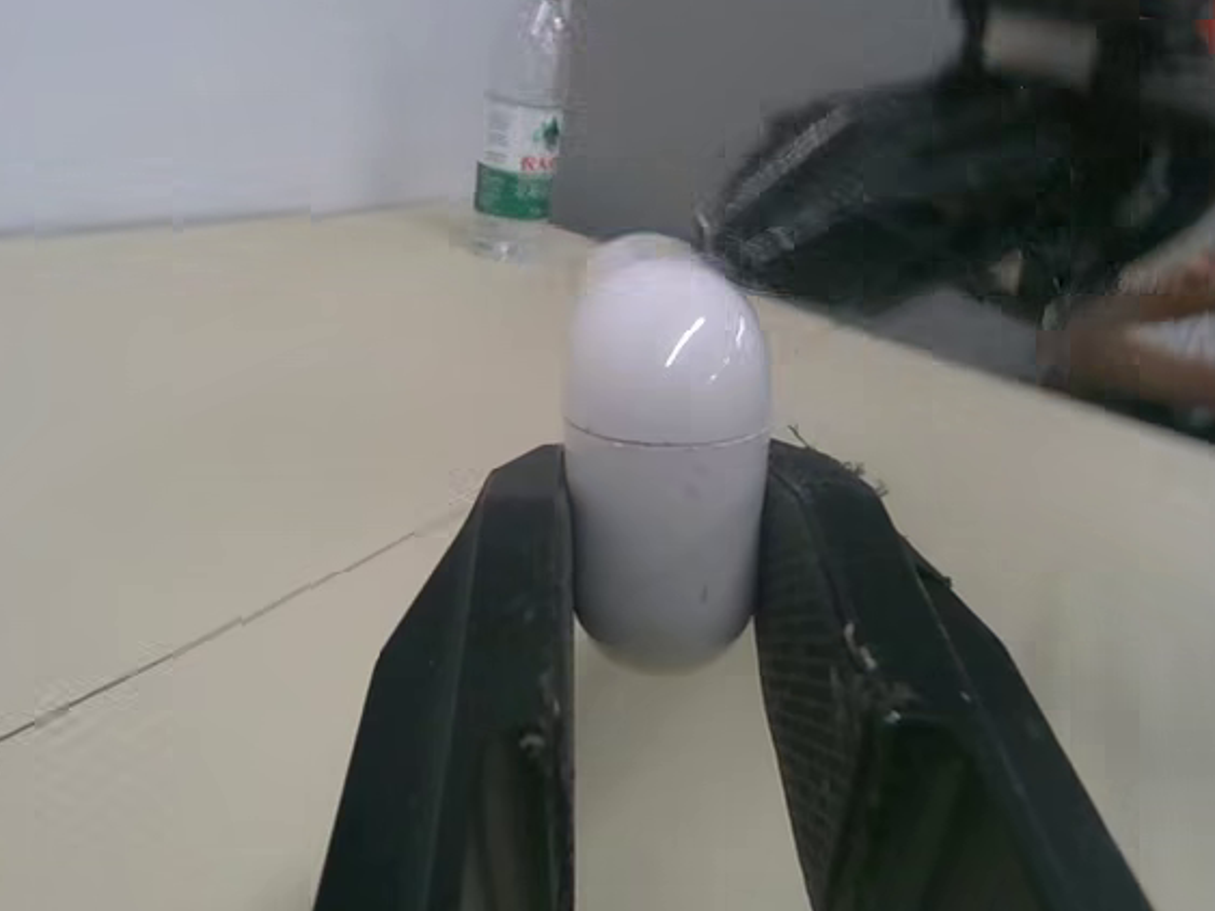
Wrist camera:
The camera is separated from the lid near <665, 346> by 8 cm.
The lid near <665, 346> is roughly 2 cm across.
